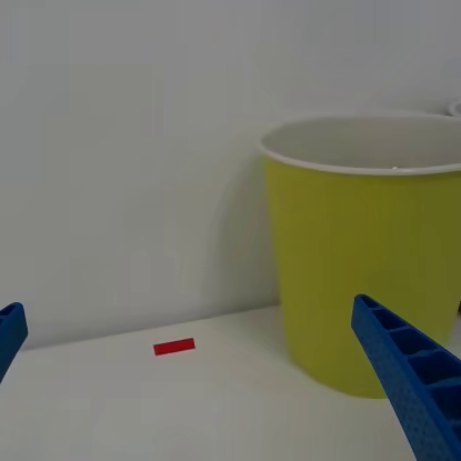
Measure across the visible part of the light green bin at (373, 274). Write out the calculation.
True size ≈ 28.4 cm
Edges: (360, 117), (360, 397)
Size in pixels = 397 - 117 = 280 px
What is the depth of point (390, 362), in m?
0.109
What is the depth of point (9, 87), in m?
0.418
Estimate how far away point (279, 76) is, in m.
0.461
